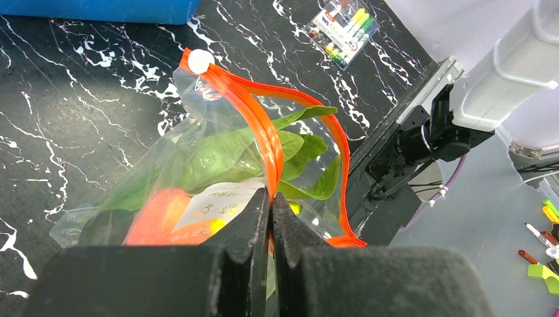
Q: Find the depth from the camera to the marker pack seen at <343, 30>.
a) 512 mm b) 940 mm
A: a
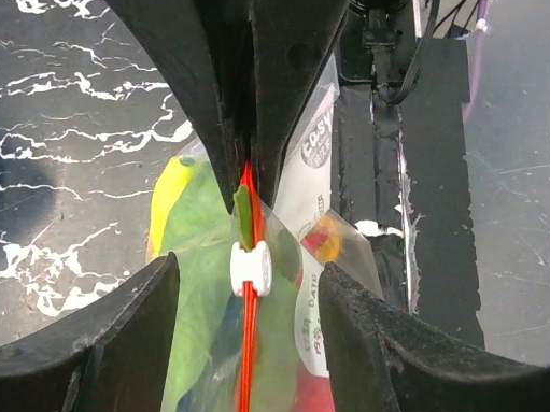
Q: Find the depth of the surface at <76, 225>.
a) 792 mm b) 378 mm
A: b
